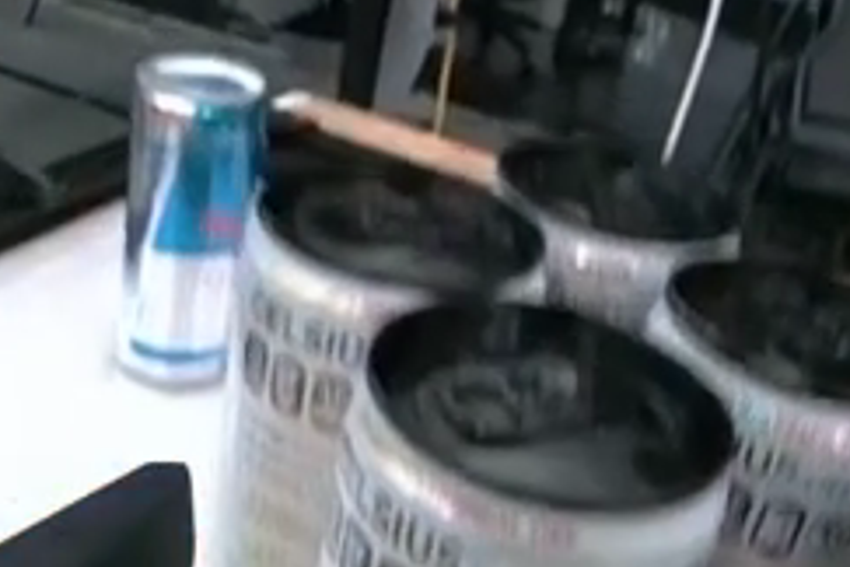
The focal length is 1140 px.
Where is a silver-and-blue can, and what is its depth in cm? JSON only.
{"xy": [204, 92], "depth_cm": 45.2}
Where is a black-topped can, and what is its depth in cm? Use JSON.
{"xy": [631, 225], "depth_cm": 22.5}
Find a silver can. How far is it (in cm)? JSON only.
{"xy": [376, 243], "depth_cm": 19.5}
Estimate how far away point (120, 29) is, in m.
3.55
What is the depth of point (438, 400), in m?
0.15
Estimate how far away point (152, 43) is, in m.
3.50
